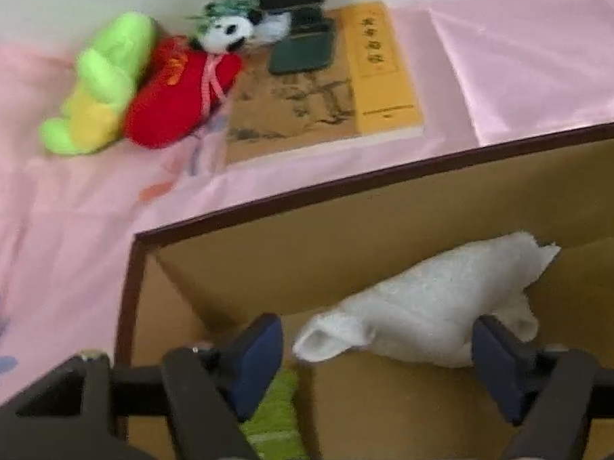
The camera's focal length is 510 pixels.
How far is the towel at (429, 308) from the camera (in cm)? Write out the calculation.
Physical size ≈ 6.1 cm
Opposite edges: (412, 267), (453, 366)
Size in the image = √((453 - 412)² + (366 - 267)²) = 107 px
Depth = focal length · physical size / size in the image = 510 · 6.1 / 107 = 29.1 cm
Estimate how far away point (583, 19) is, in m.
0.538
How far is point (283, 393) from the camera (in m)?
0.264
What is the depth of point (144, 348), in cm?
22.9
